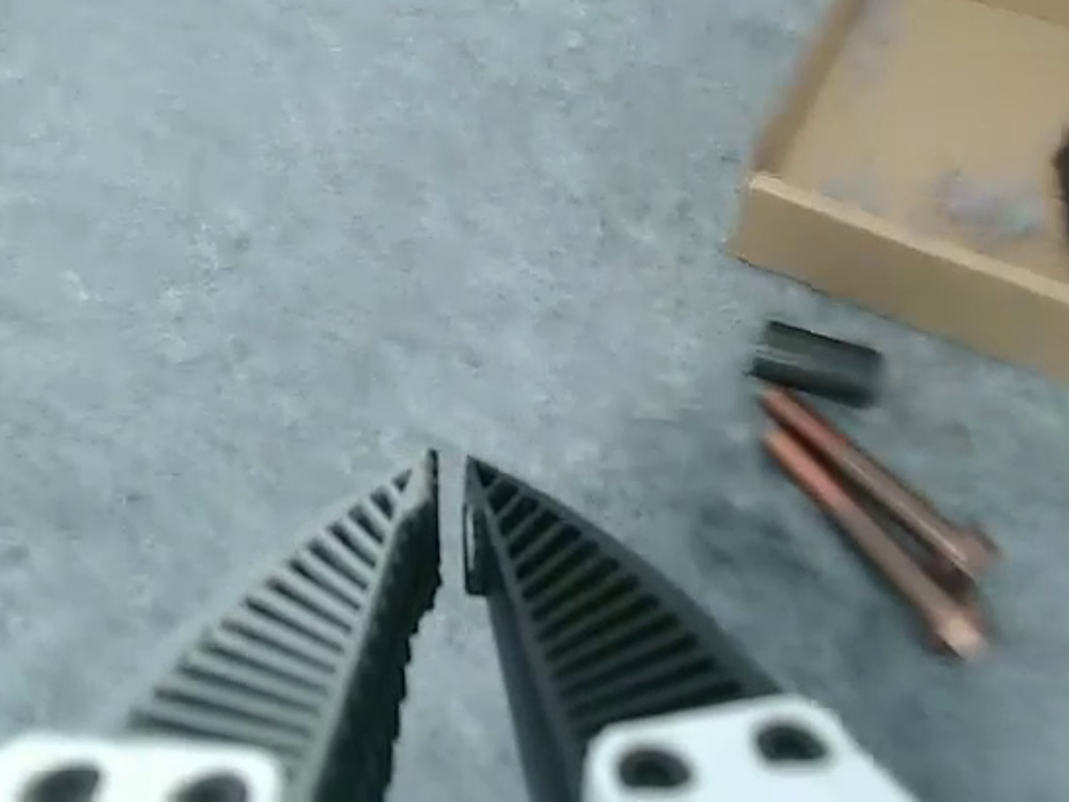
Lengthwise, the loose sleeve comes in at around 3 cm.
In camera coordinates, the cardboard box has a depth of 24 cm.
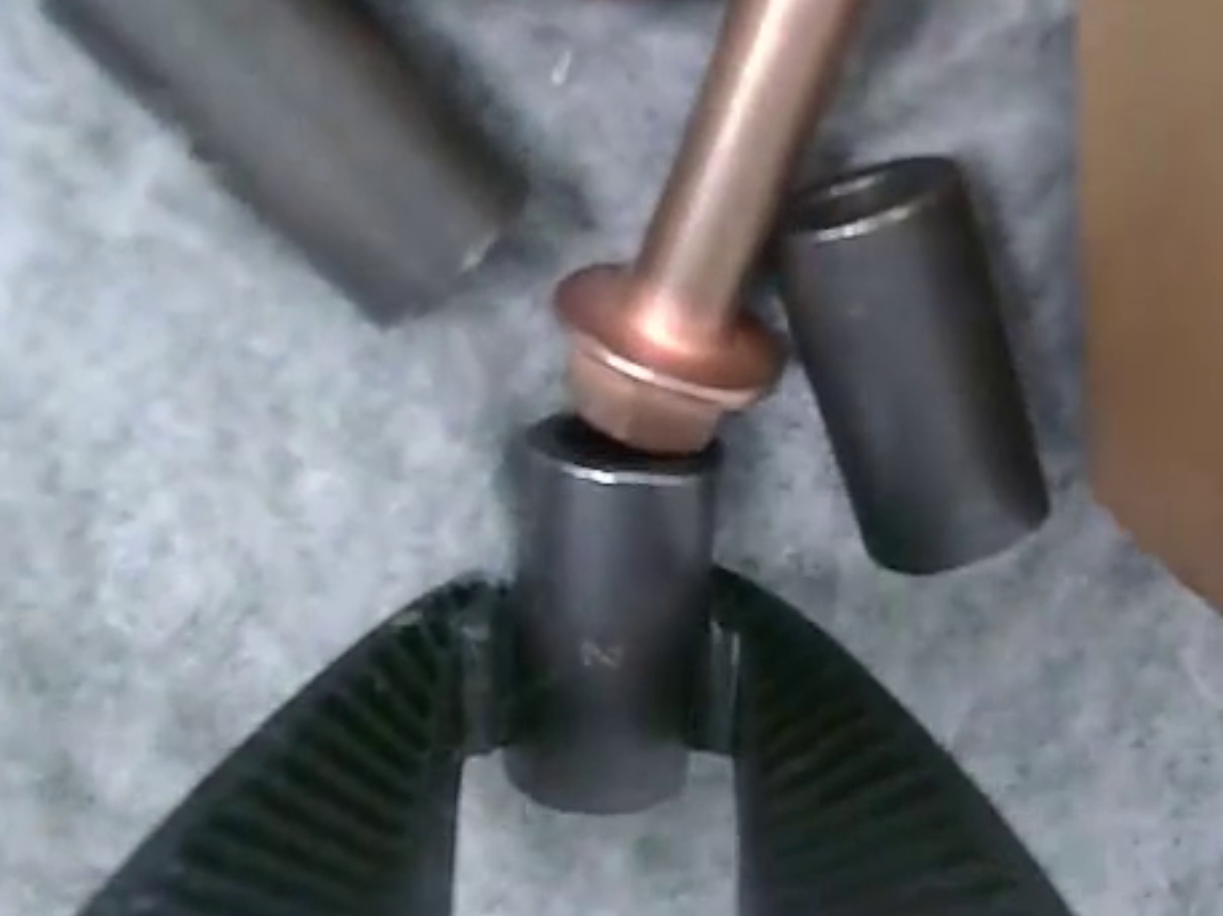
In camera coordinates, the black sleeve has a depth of 10 cm.
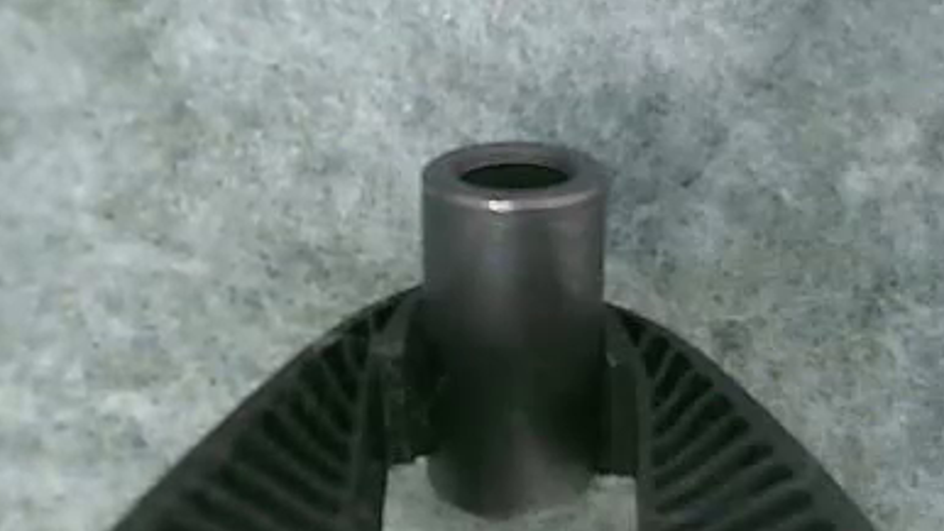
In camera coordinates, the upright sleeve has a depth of 11 cm.
